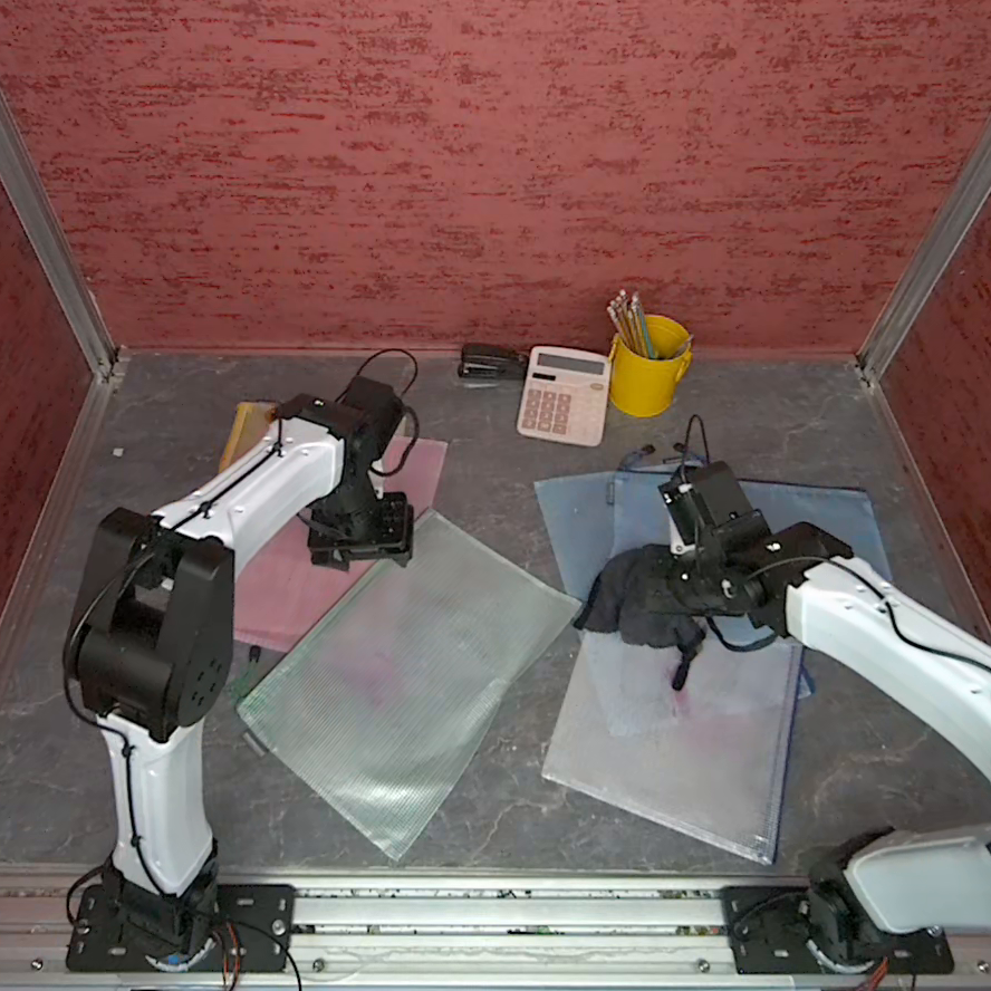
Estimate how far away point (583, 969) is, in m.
0.741
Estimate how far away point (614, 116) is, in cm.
95.7
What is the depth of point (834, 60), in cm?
91.1
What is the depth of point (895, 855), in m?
0.609
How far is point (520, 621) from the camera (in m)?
0.953
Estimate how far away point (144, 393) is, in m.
1.186
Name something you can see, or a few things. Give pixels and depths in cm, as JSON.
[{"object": "yellow mug", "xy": [643, 383], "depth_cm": 112.3}, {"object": "black stapler", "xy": [479, 365], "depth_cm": 120.5}, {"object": "pencils in mug", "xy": [627, 314], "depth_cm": 105.6}]
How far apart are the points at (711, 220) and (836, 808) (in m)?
0.713
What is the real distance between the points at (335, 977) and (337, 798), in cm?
15.3
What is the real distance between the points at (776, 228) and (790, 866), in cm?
76.2
